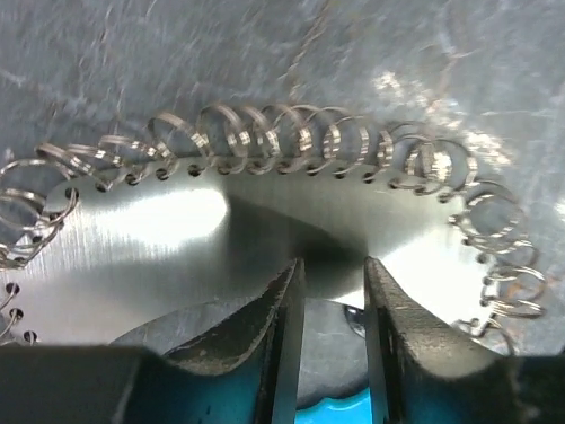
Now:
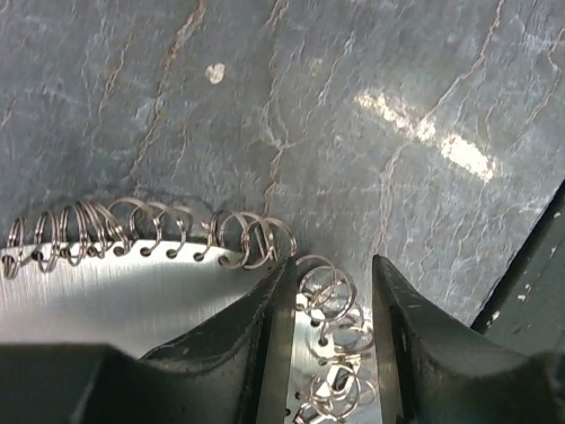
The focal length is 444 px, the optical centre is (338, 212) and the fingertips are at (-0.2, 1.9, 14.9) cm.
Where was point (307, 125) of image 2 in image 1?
[484, 33]
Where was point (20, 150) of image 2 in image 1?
[172, 32]
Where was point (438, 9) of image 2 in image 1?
out of view
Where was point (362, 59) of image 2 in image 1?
out of view
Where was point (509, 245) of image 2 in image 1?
out of view
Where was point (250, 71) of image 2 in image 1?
out of view
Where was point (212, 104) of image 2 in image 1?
out of view
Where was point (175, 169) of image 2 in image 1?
[338, 71]
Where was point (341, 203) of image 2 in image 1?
[507, 127]
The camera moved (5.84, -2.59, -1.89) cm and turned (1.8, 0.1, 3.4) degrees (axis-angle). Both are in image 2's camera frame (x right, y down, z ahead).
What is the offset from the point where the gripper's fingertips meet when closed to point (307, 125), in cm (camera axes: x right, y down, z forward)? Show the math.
In image 1: (484, 33)
Lens distortion: small
With the camera's turn undone = (484, 33) rotated by (-1.8, -0.1, -3.4) degrees = (471, 41)
Shift in x = 471 - 307 = 164 px
Pixels from centre = 471 - 338 = 133 px
Depth = (focal length · move right - pixels from centre · move ahead) / shift = (444 · 5.84 - 133 · (-1.89)) / 164 = (2592.96 - (-251.37)) / 164 = 2844.33 / 164 = 17.3 cm
Right of the camera = (x - centre x) · depth / focal length = (307 - 338) · 17.3 / 444 = -1.2 cm
Down from the camera = (y - centre y) · depth / focal length = (125 - 212) · 17.3 / 444 = -3.4 cm
From the fingertips = (right, down, depth) - fingertips = (-1.2, -3.4, 17.3) - (-0.2, 1.9, 14.9) = (-1.0, -5.3, 2.4) cm
Between the fingers? no
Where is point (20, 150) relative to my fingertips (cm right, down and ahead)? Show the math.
In image 1: (172, 32)
Lens distortion: small
With the camera's turn undone = (172, 32) rotated by (-1.8, -0.1, -3.4) degrees = (163, 58)
Shift in x = 163 - 20 = 143 px
Pixels from centre = 163 - 338 = -175 px
Depth = (focal length · move right - pixels from centre · move ahead) / shift = (444 · 5.84 - (-175) · (-1.89)) / 143 = (2592.96 - 330.75) / 143 = 2262.21 / 143 = 15.8 cm
Right of the camera ≈ -11.5 cm
Down from the camera ≈ -2.2 cm
From the fingertips = (right, down, depth) - fingertips = (-11.5, -2.2, 15.8) - (-0.2, 1.9, 14.9) = (-11.3, -4.1, 0.9) cm
Between the fingers? no
